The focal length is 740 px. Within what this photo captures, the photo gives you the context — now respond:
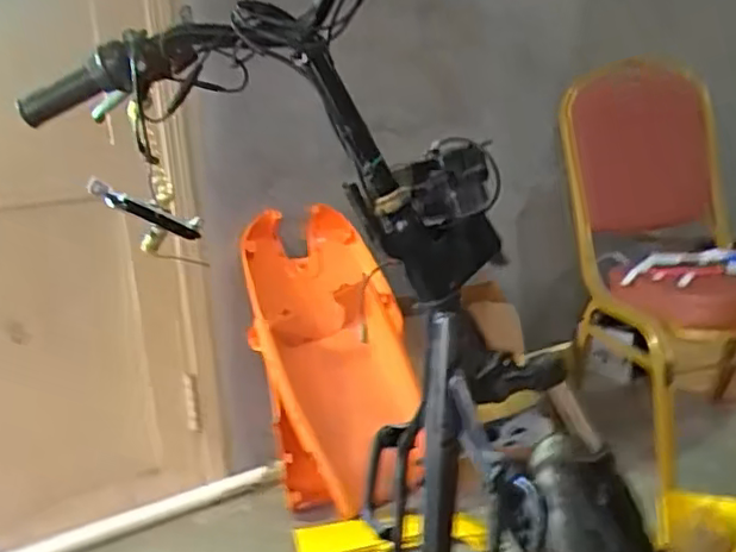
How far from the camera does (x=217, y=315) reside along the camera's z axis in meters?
1.676

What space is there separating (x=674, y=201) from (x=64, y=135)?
4.140ft

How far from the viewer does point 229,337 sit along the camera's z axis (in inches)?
67.55

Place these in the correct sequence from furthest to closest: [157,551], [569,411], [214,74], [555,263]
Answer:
1. [555,263]
2. [157,551]
3. [569,411]
4. [214,74]

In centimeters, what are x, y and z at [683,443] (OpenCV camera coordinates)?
(76.7, 40.7, 180.5)

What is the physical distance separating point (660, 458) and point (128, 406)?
107.5 cm

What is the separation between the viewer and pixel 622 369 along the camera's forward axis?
6.554ft

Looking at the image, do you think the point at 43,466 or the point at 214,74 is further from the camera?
the point at 43,466

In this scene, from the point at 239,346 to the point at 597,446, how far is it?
930mm

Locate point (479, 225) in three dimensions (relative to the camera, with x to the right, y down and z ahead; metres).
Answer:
(0.127, -0.058, 0.845)

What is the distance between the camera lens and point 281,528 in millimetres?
1524

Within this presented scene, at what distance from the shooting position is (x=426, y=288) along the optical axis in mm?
880

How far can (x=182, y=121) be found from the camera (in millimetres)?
1443

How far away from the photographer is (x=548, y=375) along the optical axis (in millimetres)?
882

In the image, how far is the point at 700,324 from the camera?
1.339 metres

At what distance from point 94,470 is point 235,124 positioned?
2.529 feet

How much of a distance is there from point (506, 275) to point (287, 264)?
535 millimetres

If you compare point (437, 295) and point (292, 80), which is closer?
point (437, 295)

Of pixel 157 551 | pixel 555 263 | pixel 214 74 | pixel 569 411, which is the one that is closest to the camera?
pixel 214 74

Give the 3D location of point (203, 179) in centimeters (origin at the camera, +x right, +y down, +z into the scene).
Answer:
(-34.6, -20.4, 155.6)

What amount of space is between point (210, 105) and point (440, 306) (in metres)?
0.842

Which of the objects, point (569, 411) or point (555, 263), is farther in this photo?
point (555, 263)

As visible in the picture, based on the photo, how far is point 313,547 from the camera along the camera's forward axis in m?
1.403
